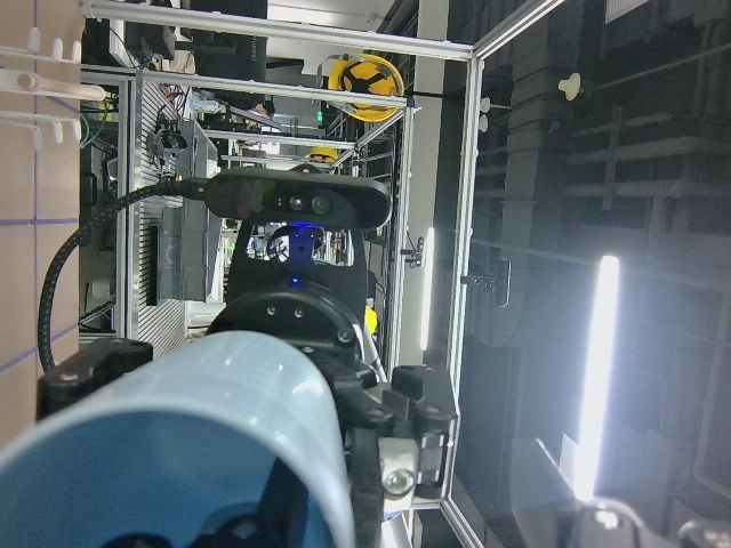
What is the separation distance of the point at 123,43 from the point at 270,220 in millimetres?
1912

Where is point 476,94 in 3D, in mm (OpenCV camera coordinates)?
(250, -438, 1304)

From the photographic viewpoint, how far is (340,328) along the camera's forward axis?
0.243 metres

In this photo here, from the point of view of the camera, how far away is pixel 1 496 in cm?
12.2

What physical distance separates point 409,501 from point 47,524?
10.2cm

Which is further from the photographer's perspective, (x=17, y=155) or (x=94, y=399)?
(x=17, y=155)

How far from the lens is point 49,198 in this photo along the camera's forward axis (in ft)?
3.365

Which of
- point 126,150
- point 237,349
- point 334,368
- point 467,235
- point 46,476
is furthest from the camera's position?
point 126,150

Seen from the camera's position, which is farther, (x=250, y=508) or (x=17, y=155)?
(x=17, y=155)

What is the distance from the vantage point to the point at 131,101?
1.746 metres

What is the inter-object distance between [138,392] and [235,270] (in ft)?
0.438

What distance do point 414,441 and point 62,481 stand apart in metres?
0.103

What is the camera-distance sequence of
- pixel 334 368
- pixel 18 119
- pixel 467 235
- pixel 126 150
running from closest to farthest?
pixel 334 368 < pixel 18 119 < pixel 467 235 < pixel 126 150

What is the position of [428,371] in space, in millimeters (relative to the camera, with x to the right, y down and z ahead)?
(23, 41, 225)

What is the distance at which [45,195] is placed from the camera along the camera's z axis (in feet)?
3.285

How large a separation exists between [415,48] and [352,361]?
1231 millimetres

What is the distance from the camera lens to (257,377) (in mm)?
149

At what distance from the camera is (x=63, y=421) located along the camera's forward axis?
0.134 metres

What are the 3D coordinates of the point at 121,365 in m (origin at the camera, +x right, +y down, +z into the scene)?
(-0.097, 0.036, 0.205)

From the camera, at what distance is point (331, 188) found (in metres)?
0.252

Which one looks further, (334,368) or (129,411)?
(334,368)

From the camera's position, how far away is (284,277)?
0.867 feet

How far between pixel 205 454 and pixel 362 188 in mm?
135
